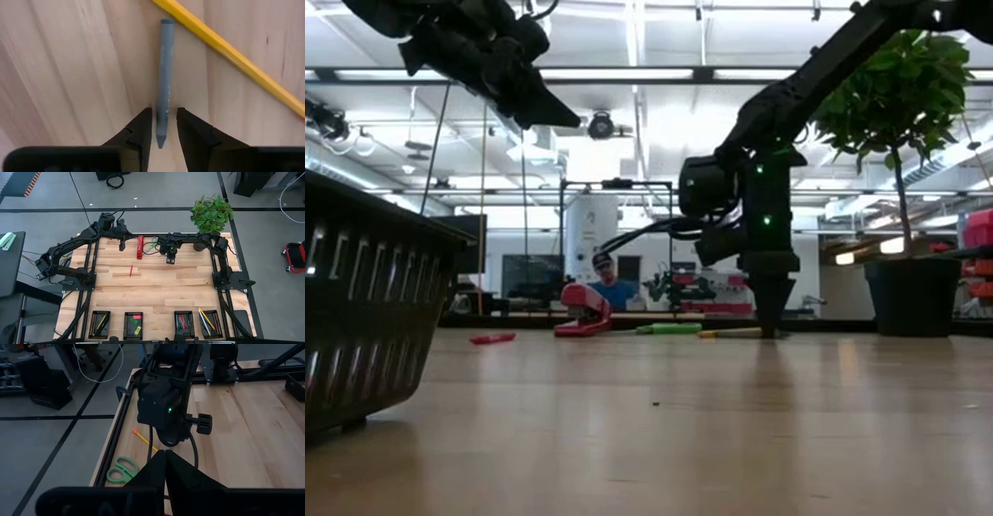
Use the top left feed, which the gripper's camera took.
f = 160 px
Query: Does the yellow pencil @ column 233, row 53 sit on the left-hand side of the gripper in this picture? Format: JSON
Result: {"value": false}
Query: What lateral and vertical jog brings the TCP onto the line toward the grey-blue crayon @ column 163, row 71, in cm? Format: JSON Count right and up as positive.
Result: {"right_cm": -0.3, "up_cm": 3.0}
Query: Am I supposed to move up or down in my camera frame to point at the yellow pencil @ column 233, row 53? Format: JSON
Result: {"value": "up"}
